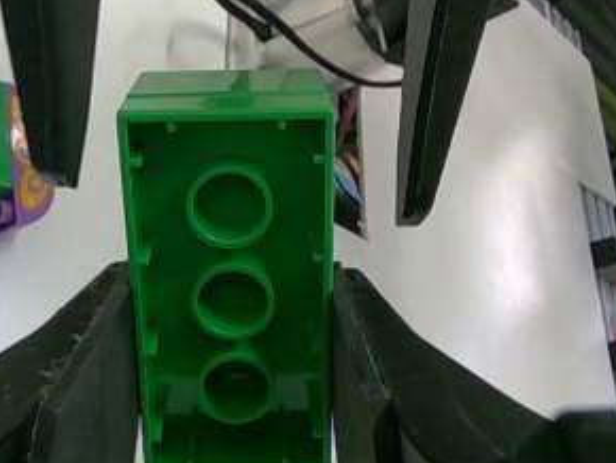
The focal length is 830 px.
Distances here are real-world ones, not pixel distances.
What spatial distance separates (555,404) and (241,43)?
40.7cm

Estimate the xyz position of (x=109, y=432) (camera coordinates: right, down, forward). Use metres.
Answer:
(-0.026, 0.026, 0.110)

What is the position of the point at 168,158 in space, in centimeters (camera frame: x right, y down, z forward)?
(-2.1, -1.1, 12.7)

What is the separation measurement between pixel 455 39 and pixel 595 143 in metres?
0.92

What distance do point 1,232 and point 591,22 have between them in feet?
12.60

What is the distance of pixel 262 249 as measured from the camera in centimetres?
13.2

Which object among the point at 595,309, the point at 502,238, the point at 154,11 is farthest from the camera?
the point at 595,309

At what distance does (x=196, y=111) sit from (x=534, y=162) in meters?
0.75

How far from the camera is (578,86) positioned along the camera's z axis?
3.323 feet

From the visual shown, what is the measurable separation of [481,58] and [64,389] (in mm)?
766

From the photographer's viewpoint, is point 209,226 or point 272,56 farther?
point 272,56

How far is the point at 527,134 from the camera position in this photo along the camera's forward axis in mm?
840

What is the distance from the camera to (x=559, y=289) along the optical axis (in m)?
0.79

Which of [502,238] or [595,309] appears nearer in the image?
[502,238]

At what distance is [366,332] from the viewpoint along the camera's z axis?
110mm

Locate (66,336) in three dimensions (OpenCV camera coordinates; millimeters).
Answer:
(-31, 14, 108)

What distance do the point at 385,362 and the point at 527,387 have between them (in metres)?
0.61

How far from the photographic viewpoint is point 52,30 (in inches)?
5.28

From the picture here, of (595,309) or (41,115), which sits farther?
(595,309)

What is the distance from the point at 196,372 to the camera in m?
0.14

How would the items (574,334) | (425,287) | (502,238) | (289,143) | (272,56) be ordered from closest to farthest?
(289,143) < (272,56) < (425,287) < (502,238) < (574,334)

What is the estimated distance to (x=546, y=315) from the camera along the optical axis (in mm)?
748

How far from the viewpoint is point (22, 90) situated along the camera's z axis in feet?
0.46
